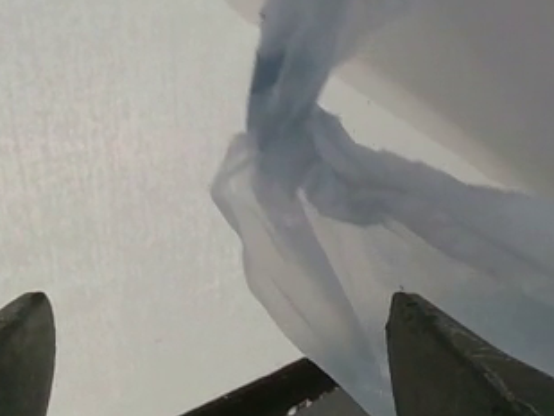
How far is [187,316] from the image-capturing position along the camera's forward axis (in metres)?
0.328

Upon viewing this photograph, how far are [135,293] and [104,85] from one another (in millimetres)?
89

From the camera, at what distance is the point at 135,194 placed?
283mm

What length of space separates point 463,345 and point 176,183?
0.193m

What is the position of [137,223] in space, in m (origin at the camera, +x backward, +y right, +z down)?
(-0.290, -0.054, 0.006)

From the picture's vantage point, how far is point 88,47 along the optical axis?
0.246 m

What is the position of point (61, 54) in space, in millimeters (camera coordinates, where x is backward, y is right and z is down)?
(-241, -69, -49)

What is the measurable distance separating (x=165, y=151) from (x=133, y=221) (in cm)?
2.9

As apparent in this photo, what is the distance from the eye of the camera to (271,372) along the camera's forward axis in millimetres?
384

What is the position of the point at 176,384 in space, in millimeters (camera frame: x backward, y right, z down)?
(-343, -46, 79)

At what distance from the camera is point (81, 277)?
0.284 metres

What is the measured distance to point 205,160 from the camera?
0.297m

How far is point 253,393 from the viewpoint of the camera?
382 mm

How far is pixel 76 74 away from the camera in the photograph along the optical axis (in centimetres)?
24.7

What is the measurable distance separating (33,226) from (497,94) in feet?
0.570

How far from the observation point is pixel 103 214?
0.278m

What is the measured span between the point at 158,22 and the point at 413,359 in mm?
167
